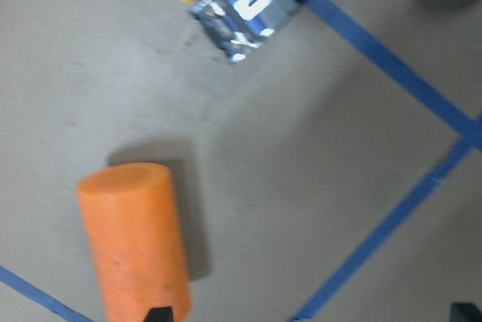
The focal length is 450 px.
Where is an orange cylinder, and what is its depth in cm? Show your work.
Location: (128, 205)
Endpoints: (92, 257), (180, 237)
Size in pixels = sqrt((180 - 92)^2 + (257 - 237)^2) = 90 px
Real size ≈ 4.5 cm
Depth = focal length * real size / size in pixels = 450 * 4.5 / 90 = 22.5 cm
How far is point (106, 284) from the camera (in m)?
0.23
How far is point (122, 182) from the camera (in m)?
0.23
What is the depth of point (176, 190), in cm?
25.6
